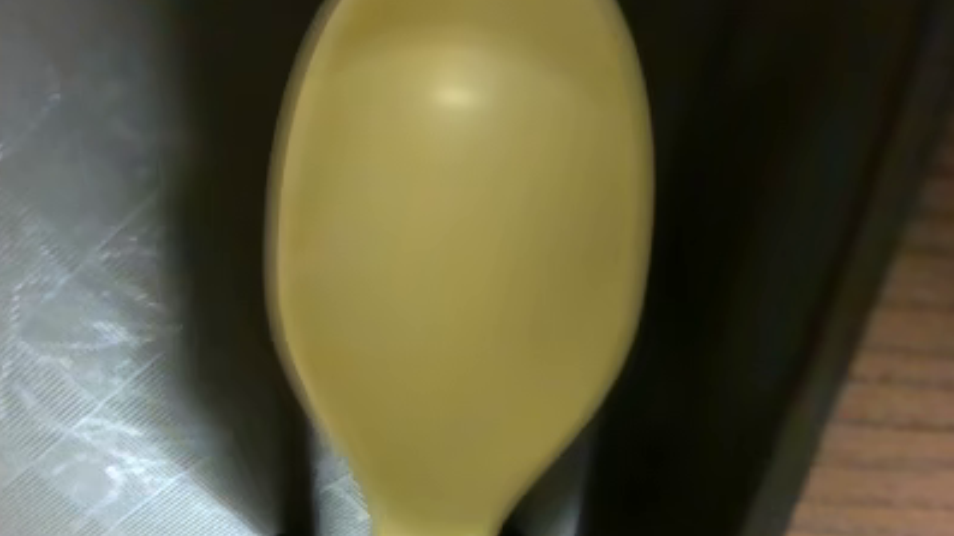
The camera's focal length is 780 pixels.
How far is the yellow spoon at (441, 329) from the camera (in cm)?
7.4
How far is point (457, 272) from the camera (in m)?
0.073
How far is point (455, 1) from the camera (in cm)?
6.6
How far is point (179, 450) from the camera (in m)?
0.093
